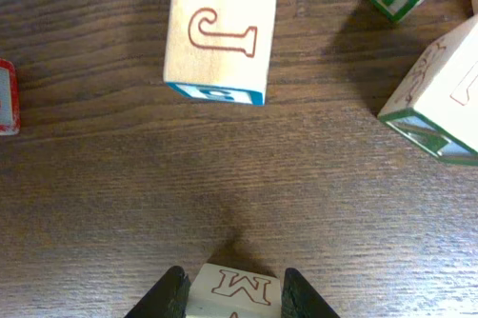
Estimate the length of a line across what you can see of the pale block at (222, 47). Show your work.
Real size ~ 3.0 cm
Edges: (166, 42), (270, 53)
Apparent size = sqrt((270 - 166)**2 + (53 - 42)**2) = 105 px
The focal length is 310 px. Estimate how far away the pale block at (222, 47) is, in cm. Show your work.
Distance from the camera = focal length * real size / apparent size = 310 * 3.0 / 105 = 8.9 cm
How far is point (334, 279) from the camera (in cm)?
12.0
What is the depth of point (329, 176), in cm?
11.7
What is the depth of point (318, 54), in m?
0.12
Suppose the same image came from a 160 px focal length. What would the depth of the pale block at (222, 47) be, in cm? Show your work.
Distance from the camera = focal length * real size / apparent size = 160 * 3.0 / 105 = 4.6 cm
